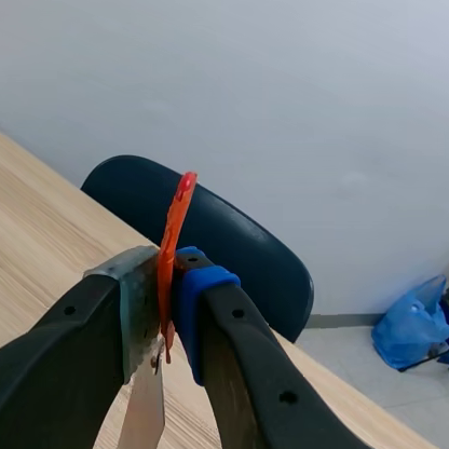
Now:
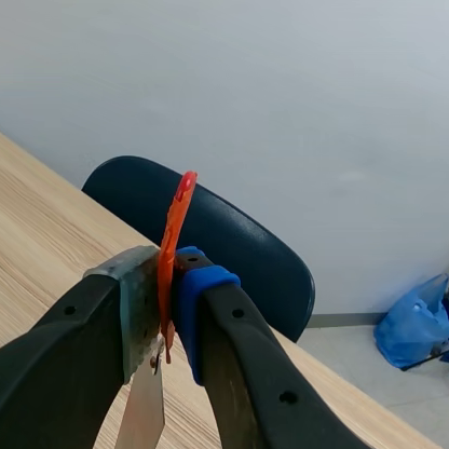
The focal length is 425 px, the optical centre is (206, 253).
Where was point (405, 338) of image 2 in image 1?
[402, 339]
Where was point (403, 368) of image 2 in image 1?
[400, 369]
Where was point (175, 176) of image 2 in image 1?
[175, 176]
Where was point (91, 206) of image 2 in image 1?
[90, 205]
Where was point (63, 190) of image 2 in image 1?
[62, 189]
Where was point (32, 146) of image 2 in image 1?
[32, 144]
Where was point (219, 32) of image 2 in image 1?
[220, 32]
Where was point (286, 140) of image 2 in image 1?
[285, 141]
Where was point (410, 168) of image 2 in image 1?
[409, 170]
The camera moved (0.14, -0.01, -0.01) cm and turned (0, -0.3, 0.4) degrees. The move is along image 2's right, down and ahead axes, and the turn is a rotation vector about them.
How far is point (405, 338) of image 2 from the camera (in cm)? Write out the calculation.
In image 1: (402, 339)
Lens distortion: small
Corrected for the turn = (402, 339) rotated by (0, 0.3, -0.4) degrees = (405, 338)
Shift in x = 405 - 405 = 0 px, too small to triangulate
Depth: about 174.2 cm
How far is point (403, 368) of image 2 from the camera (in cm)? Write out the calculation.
In image 1: (400, 369)
Lens distortion: small
Corrected for the turn = (400, 369) rotated by (0, 0.3, -0.4) degrees = (404, 368)
Shift in x = 404 - 403 = 1 px, too small to triangulate
Depth: about 180.8 cm
